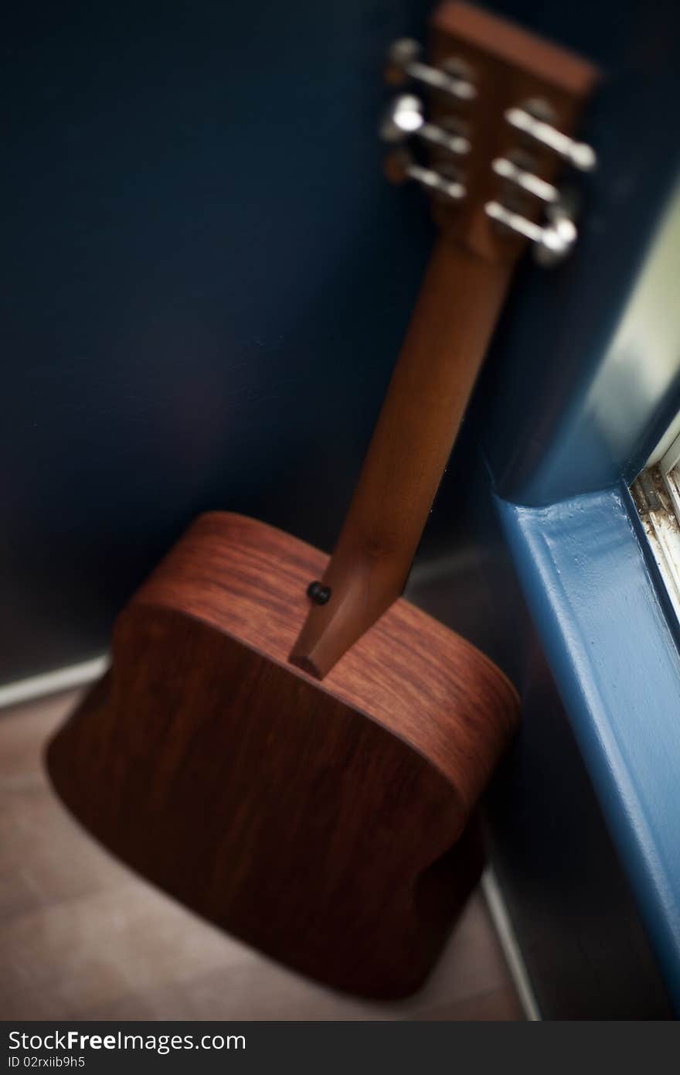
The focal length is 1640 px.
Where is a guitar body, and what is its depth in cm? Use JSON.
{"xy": [288, 762], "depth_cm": 108.1}
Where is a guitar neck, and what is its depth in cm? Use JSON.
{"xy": [406, 449], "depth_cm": 94.2}
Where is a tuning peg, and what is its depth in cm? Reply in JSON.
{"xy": [426, 72], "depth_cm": 76.6}
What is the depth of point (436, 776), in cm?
102.9
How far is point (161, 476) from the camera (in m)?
1.15
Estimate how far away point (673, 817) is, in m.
0.98
